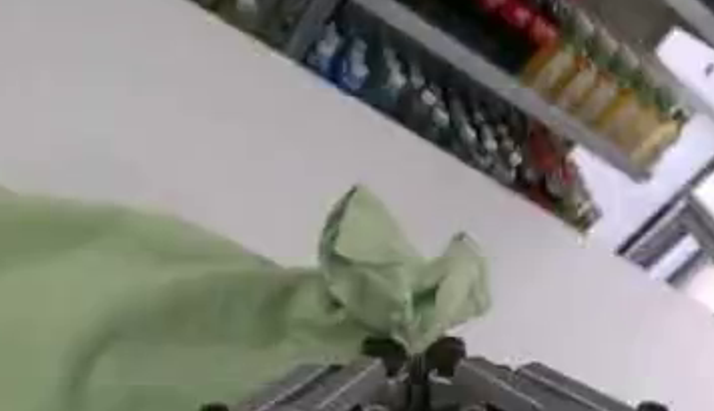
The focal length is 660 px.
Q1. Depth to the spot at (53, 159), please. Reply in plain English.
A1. 1.0 ft or so.

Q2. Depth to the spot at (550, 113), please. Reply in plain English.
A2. 4.8 ft or so.

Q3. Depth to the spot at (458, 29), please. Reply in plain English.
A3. 4.5 ft or so.

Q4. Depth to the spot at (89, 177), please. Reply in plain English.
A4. 1.1 ft or so.

